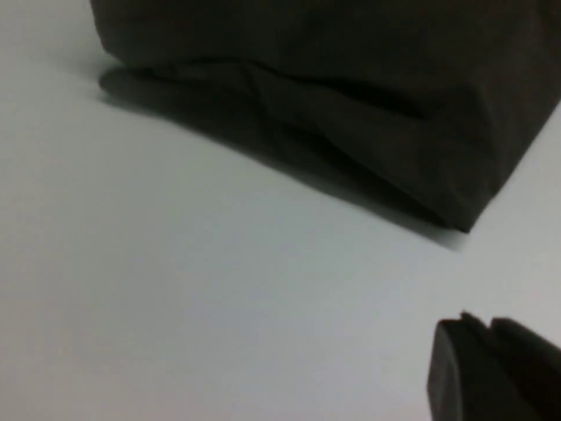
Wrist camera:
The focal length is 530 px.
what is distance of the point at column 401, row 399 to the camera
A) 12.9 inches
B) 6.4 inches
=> A
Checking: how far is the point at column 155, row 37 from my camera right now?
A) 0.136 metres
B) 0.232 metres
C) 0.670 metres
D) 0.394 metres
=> D
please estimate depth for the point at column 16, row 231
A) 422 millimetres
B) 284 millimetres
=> A
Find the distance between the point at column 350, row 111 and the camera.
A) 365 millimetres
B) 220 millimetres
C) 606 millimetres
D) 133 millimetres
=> A
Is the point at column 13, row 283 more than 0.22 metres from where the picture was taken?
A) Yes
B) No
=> A
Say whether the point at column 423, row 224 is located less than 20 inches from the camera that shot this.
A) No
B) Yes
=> B
